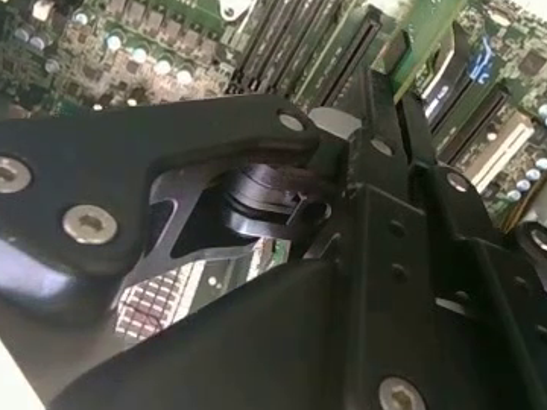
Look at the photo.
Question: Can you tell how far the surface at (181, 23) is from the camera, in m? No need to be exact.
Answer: Somewhere near 0.32 metres.

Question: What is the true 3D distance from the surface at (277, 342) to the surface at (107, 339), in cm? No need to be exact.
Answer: My estimate is 2 centimetres.

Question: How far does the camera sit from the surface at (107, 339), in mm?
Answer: Looks like 80 millimetres.

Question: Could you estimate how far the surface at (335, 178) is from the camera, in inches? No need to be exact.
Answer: The surface at (335, 178) sits about 5 inches away.

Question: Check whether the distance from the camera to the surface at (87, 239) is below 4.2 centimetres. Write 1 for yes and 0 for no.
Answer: 0

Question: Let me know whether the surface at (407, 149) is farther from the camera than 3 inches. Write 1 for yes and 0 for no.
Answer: 1

